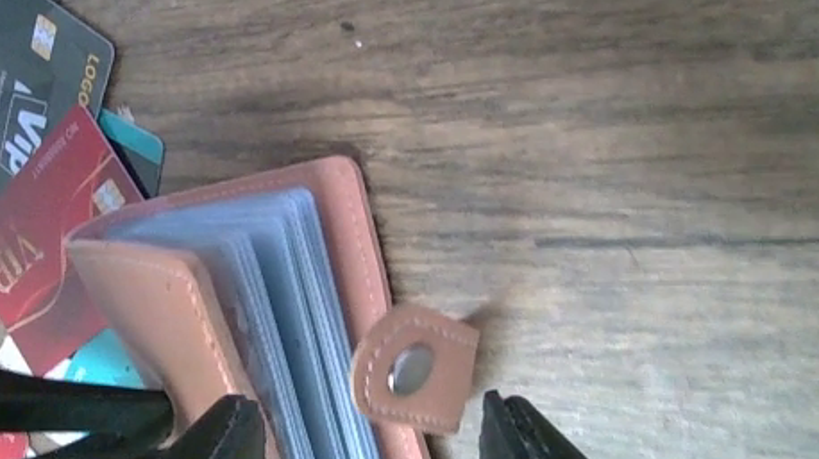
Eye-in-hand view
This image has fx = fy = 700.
Prompt: in the photo, which way should the gripper shift sideways to get in line with the red card located at (x=72, y=181)?
Response: left

Prompt: Which sideways move, left or right, gets the gripper away from the black VIP card located at (x=40, y=61)?
Response: right

Prompt: To get the black VIP card located at (x=40, y=61) to the red card located at (x=72, y=181), which way does it have to go in the frame: down or up?
Response: down

